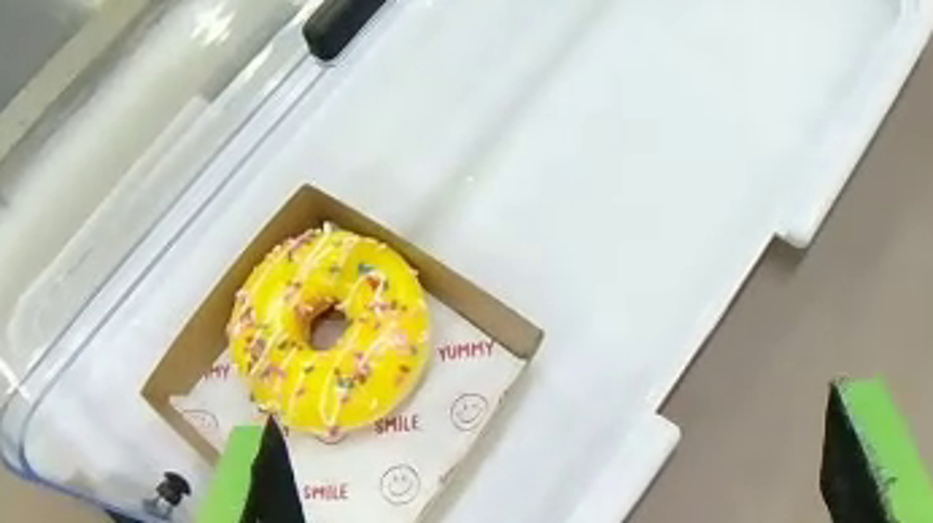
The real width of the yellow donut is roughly 8.8 centimeters.
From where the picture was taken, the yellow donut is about 40.4 centimeters away.
